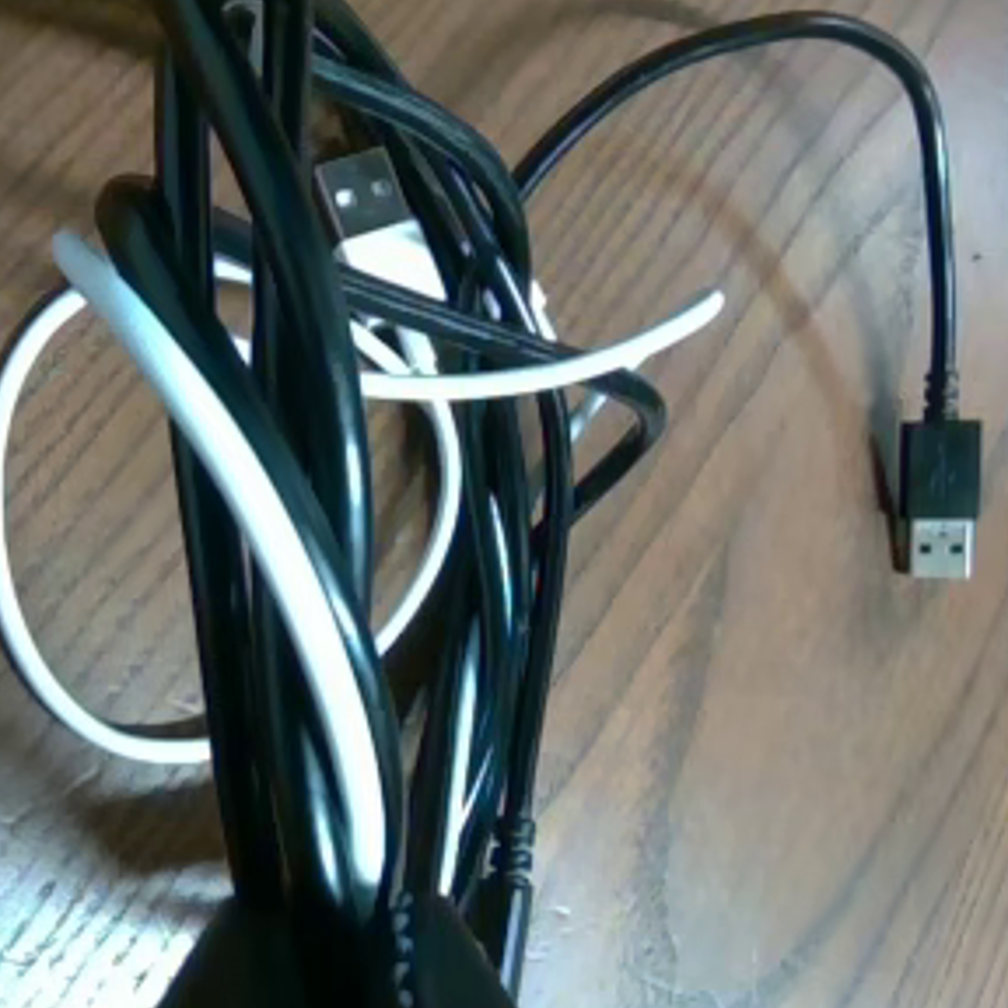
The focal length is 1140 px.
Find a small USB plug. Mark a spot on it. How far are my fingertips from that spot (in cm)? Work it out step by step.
Where the fingertips would meet: at (328, 959), depth ≈ 9.5 cm
Small USB plug: at (936, 439), depth ≈ 24.0 cm
Forward = object depth - fingertip depth = 24.0 - 9.5 = 14.5 cm
Right of the fingertips ≈ 12.7 cm
Down from the fingertips ≈ -5.9 cm
Total distance = √(forward² + right² + down²) = √(14.5² + 12.7² + (-5.9)²) = 20.2 cm
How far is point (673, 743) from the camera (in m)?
0.206
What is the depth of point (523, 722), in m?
0.176
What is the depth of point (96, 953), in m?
0.151
